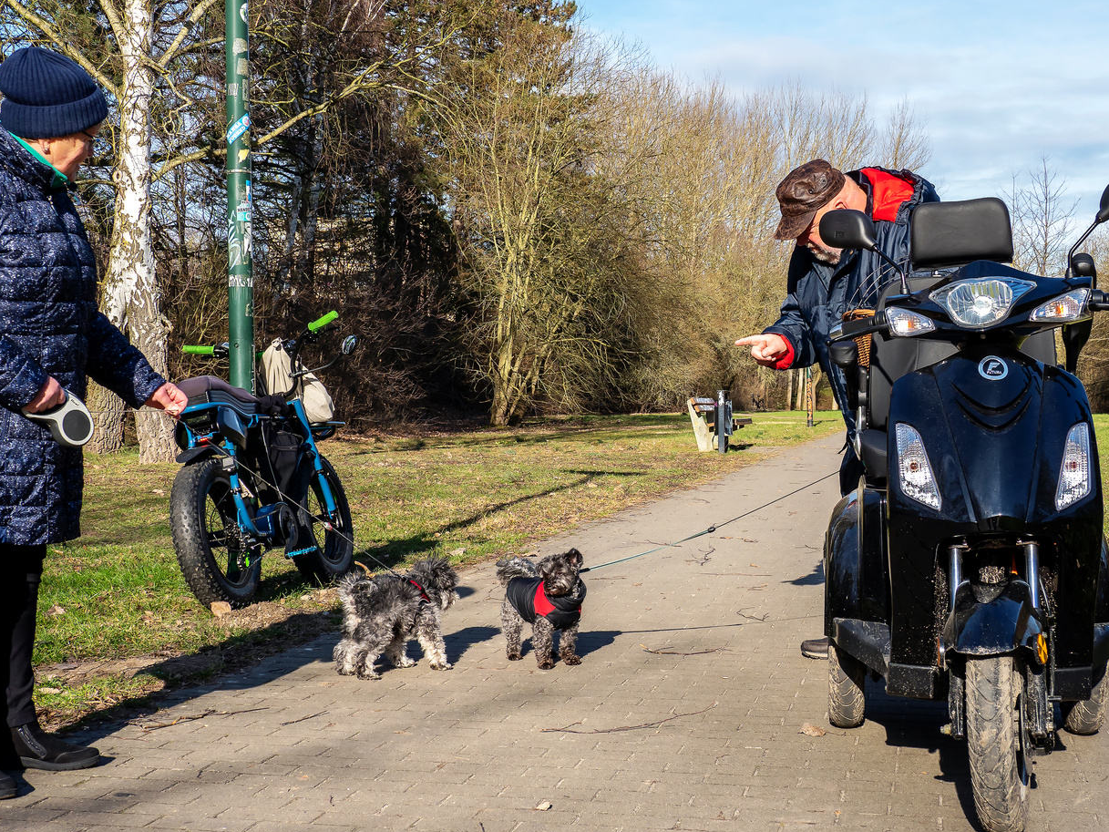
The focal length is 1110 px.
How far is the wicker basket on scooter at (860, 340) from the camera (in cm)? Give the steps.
Endpoints: (862, 308), (858, 365)
Real span ≈ 23.6 cm
Span in pixels = √((862 − 858)² + (365 − 308)²) = 57 px
Distance = focal length × real span ÷ span in pixels = 1110 × 23.6 ÷ 57 = 459.6 cm
